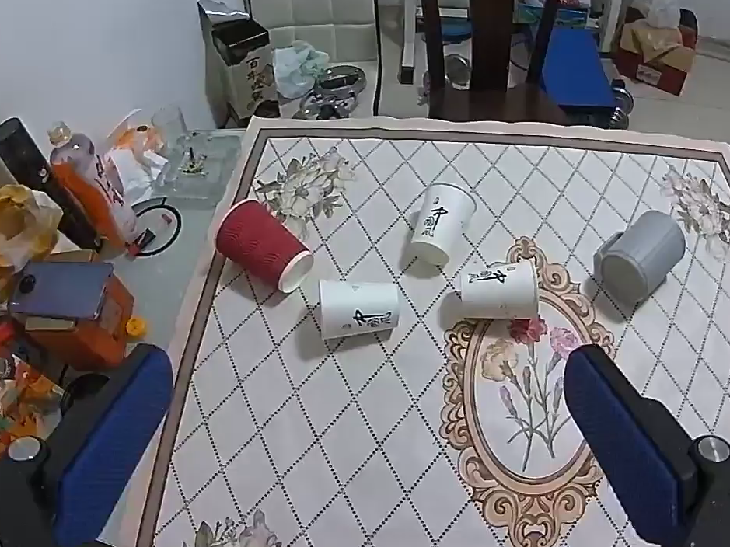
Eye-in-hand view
If objects are stored in an array ordered by image column, with index 0 at the left, which gets the last index: the white paper cup at (351, 310) or the bottle at (78, 166)?
(a) the white paper cup (b) the bottle
-> a
If a scanner moves across this frame right to left, which of the bottle at (78, 166) or the white paper cup at (351, 310) gets scanned earlier?
(a) the white paper cup (b) the bottle
-> a
